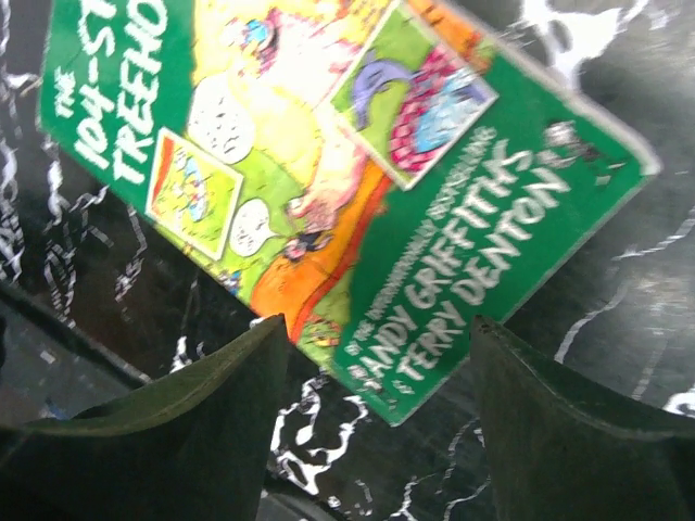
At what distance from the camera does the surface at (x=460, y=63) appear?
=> 0.125 m
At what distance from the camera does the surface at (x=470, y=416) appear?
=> 0.194 m
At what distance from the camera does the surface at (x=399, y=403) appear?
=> 0.177 m
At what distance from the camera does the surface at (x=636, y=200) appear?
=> 0.141 m
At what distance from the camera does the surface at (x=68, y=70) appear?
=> 0.190 m
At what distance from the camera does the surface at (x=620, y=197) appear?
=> 0.117 m
